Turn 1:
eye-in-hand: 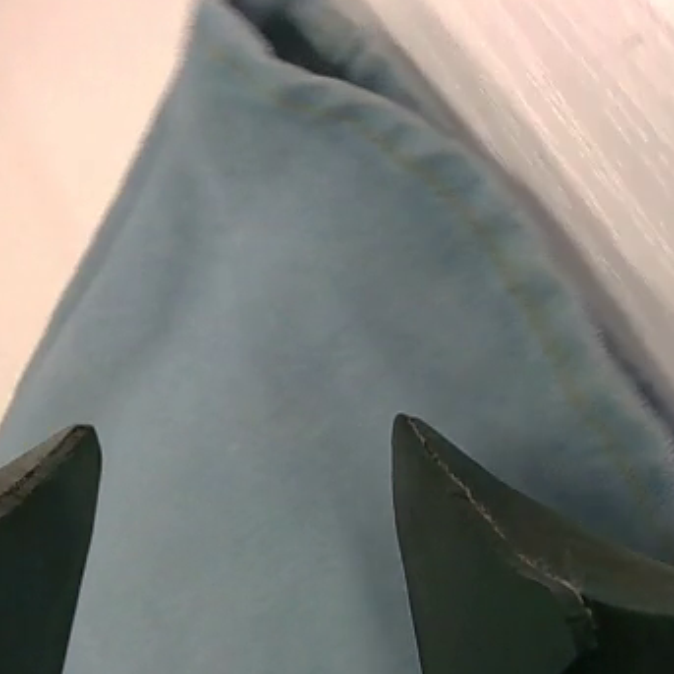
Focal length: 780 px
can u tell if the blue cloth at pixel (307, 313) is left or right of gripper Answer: right
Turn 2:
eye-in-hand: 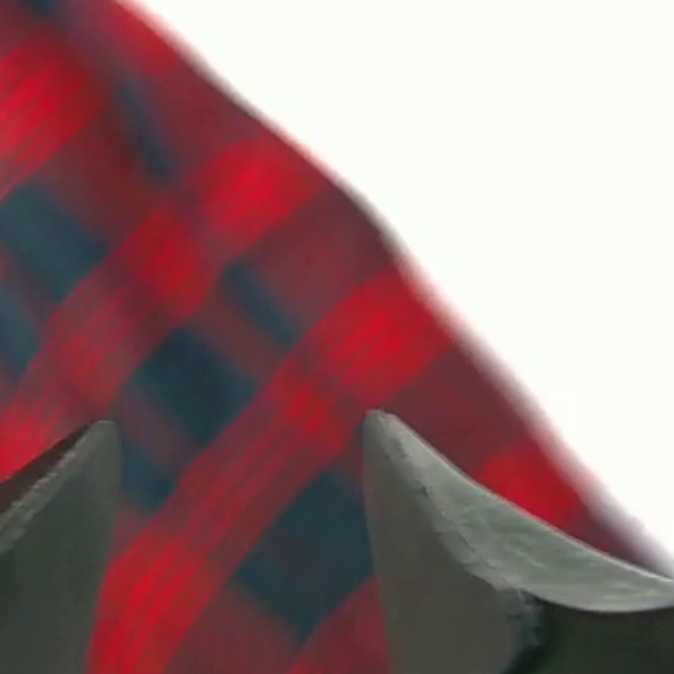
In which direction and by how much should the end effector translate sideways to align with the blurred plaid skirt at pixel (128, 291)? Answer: 5.3 cm left
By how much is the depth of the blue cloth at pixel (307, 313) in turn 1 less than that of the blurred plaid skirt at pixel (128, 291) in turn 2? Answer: 11.7 cm
